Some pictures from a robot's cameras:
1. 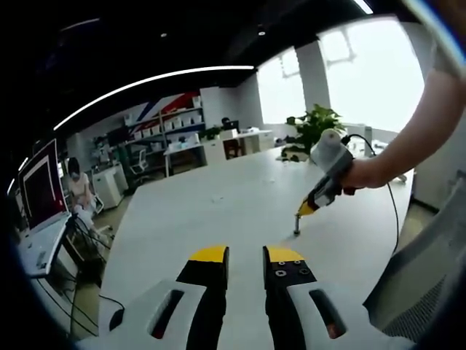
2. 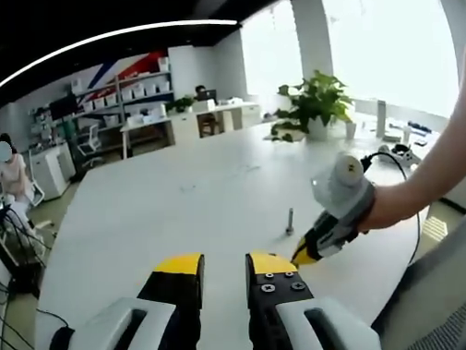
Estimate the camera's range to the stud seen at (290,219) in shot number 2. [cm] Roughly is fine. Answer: 36 centimeters
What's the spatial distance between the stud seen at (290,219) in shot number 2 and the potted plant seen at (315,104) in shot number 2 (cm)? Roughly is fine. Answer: 71 centimeters
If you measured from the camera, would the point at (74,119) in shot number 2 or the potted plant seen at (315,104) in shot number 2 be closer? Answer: The potted plant seen at (315,104) in shot number 2
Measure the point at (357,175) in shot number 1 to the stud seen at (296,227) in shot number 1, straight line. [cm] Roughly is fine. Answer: 20 centimeters
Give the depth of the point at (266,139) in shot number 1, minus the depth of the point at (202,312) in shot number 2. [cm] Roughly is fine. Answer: 313 centimeters
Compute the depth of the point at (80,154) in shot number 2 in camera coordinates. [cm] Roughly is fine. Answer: 340 centimeters
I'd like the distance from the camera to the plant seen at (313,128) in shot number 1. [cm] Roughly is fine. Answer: 85 centimeters
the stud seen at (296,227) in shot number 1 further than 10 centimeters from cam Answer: Yes
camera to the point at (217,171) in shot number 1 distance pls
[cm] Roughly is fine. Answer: 99 centimeters
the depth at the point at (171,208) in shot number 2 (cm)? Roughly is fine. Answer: 51 centimeters
